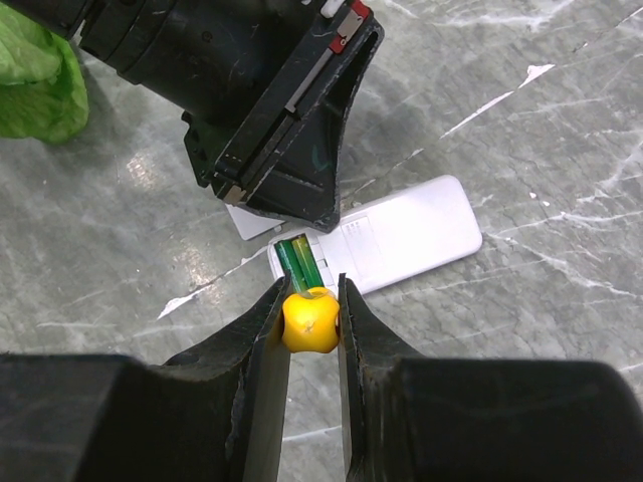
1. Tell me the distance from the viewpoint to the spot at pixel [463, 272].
Somewhere near 10.5 inches.
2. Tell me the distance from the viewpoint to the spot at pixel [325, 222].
Somewhere near 9.3 inches.
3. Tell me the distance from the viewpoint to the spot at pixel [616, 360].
Somewhere near 10.2 inches.
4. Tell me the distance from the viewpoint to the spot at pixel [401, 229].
Somewhere near 9.9 inches.
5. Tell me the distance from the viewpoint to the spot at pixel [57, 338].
Somewhere near 10.3 inches.
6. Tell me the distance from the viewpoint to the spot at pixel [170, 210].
Somewhere near 10.7 inches.
